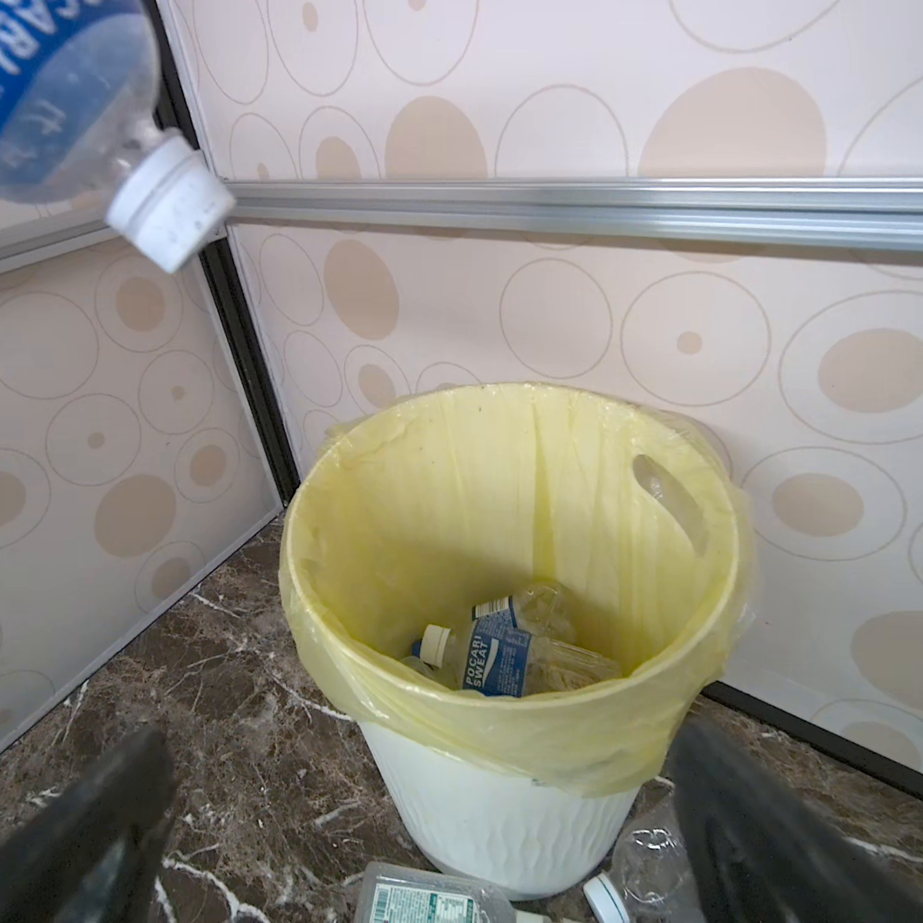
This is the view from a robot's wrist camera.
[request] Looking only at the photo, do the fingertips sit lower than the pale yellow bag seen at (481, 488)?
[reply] yes
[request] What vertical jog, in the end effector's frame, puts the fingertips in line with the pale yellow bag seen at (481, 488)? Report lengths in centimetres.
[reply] 14.7 cm down
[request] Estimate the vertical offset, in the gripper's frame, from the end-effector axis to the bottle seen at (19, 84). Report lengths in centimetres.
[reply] 10.5 cm up
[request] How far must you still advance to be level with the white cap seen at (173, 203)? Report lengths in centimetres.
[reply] 9.7 cm
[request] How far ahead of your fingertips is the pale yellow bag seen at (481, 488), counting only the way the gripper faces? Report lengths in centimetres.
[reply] 34.3 cm
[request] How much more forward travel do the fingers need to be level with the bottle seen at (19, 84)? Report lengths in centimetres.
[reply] 7.7 cm
